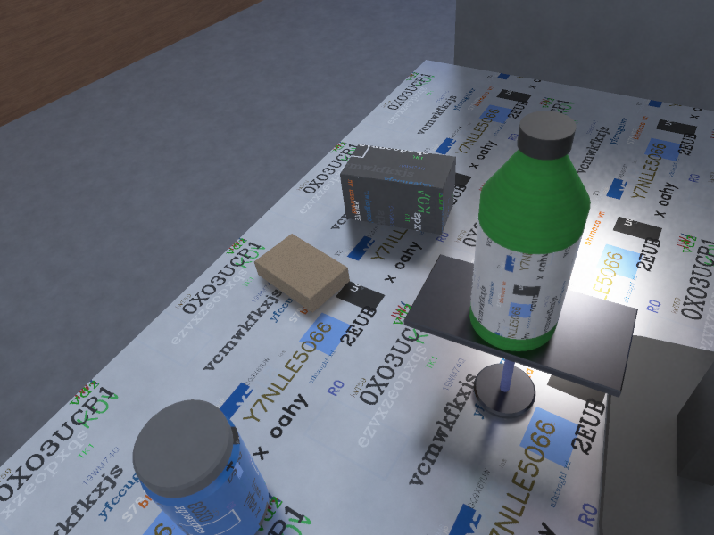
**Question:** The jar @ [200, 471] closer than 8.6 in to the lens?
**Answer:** Nope

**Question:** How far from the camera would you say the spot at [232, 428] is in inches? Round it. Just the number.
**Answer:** 15

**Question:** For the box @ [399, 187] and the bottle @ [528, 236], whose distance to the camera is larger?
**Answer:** box

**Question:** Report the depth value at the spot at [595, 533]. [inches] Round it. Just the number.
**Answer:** 16

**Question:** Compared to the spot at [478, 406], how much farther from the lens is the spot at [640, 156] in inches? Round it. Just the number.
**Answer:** 9

